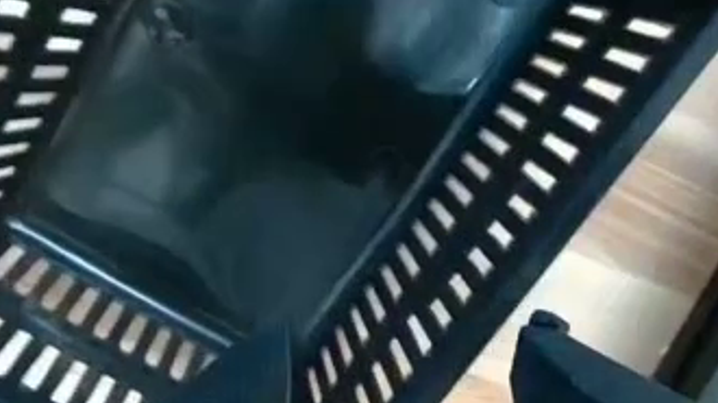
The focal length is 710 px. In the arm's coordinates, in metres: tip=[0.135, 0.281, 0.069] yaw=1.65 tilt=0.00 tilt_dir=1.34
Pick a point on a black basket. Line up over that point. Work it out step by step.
Black basket: at (281, 140)
Going straight down, the gripper lands at: (377, 190)
Error right in the picture: about -0.025 m
Error up in the picture: about 0.014 m
Picture right, in the arm's axes = (cos(yaw), sin(yaw)) = (cos(1.65), sin(1.65)) = (-0.079, 0.997)
Picture up, in the arm's axes = (-sin(yaw), cos(yaw)) = (-0.997, -0.079)
Move = error right * picture right + error up * picture up = -0.025 * (-0.079, 0.997) + 0.014 * (-0.997, -0.079) = (-0.012, -0.026) m
Goal = tip + move = (0.135, 0.281) + (-0.012, -0.026) = (0.123, 0.255) m
Length of the move = sqrt((-0.012)^2 + (-0.026)^2) = 0.029 m
Lined up before the move (within 0.02 m)? 0.029 >= 0.02, so no
